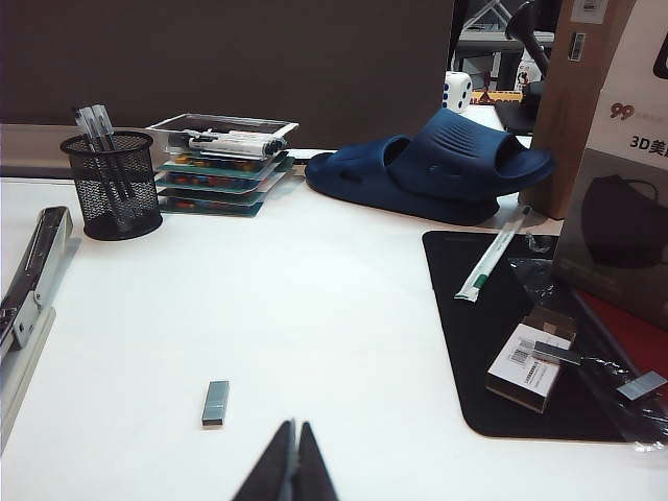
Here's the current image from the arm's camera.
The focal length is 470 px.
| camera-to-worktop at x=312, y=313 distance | 40.4 cm. |
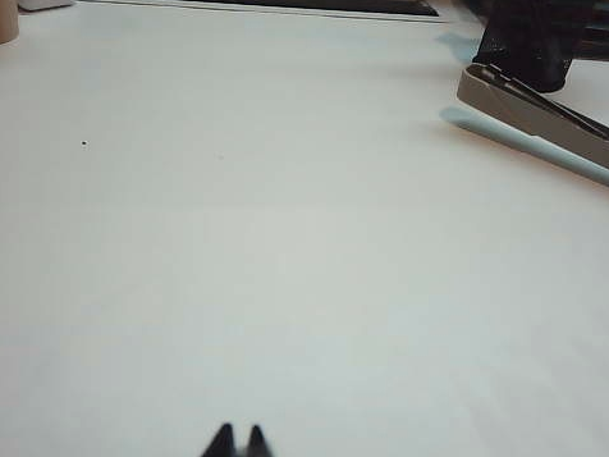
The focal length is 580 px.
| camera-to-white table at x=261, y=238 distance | 31.6 cm. |
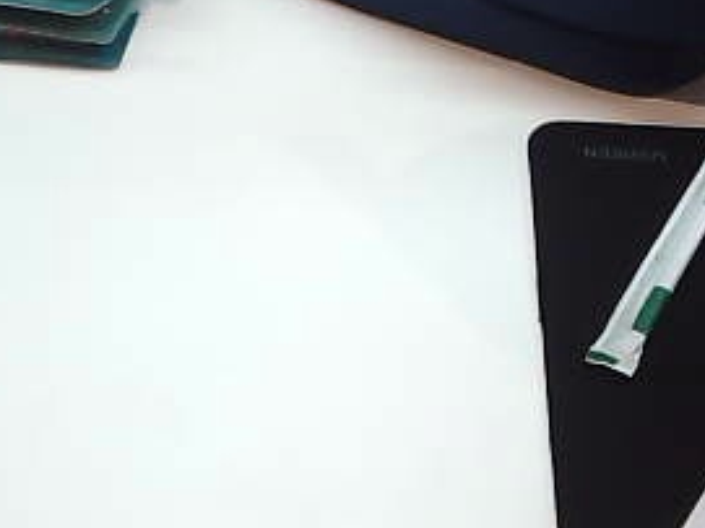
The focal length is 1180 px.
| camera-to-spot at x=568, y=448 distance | 43.1 cm. |
